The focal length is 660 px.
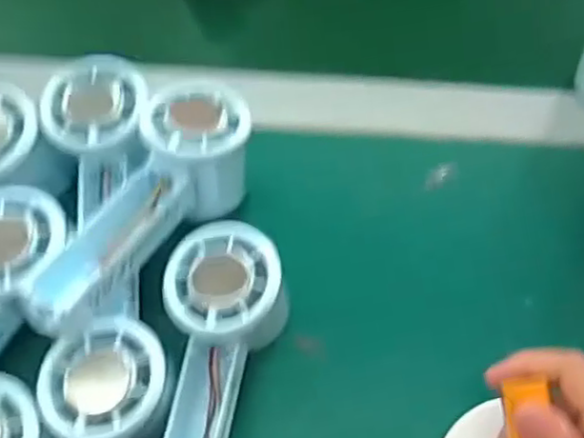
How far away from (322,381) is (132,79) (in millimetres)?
202

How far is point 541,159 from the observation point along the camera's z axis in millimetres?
396

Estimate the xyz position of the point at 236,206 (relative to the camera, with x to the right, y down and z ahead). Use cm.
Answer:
(-3.1, -0.8, 40.8)

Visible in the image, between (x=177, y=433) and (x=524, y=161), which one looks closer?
(x=177, y=433)

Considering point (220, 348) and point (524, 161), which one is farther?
point (524, 161)

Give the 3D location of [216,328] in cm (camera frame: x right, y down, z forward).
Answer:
(-3.5, 5.4, 33.5)

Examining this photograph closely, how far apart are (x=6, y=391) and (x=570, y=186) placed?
1.067ft

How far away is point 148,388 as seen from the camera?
0.328 m

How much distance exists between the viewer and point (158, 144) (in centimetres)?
36.7

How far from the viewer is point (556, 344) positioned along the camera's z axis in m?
0.361

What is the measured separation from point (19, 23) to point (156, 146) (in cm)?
103.7

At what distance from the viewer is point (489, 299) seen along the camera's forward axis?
37.5 cm

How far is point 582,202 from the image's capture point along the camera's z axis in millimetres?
386

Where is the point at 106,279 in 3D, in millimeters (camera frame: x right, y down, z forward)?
(-87, 29, 340)

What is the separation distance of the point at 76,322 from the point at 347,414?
0.479 feet

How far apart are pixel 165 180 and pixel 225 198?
0.042m

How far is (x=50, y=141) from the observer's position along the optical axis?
38.9cm

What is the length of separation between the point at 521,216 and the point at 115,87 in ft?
0.818

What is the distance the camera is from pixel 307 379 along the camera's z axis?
0.371m

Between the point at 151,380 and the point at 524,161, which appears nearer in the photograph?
the point at 151,380

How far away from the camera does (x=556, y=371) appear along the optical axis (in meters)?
0.290
